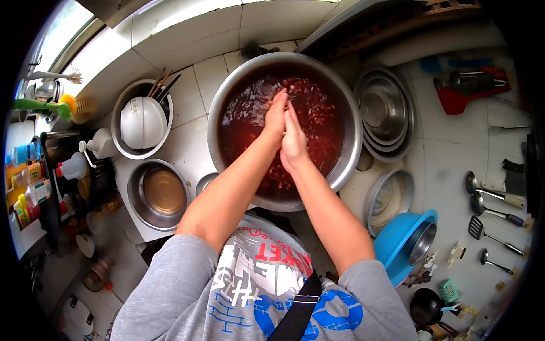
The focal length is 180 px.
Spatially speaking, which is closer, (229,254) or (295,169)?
(229,254)

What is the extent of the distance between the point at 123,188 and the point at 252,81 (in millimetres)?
560

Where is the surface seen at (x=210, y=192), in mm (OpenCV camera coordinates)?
(-111, 33, 296)

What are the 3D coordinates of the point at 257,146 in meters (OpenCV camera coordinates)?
(-0.031, -0.057, 0.353)

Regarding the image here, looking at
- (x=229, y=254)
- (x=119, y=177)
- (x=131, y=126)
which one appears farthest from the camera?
(x=119, y=177)

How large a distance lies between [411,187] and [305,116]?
0.580m

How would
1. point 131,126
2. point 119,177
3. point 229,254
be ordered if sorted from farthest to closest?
1. point 119,177
2. point 131,126
3. point 229,254

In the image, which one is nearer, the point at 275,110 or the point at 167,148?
the point at 275,110

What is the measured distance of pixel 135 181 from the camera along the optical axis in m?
0.423

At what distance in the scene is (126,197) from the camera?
459 millimetres

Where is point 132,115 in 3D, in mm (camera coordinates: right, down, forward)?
(-350, -145, 315)

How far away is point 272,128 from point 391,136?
0.459 metres

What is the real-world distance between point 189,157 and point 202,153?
4.3cm

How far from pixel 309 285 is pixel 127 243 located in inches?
26.06

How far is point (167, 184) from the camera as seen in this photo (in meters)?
0.477

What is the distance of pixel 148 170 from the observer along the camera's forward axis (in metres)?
0.454

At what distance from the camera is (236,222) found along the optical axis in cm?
31.7

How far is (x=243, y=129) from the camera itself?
1.412ft

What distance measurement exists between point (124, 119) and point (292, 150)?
43.8 cm

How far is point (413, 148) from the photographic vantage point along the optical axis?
0.565 metres

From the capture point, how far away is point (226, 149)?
42.6cm

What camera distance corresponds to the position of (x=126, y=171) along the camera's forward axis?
1.462 ft

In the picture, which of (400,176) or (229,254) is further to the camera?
(400,176)
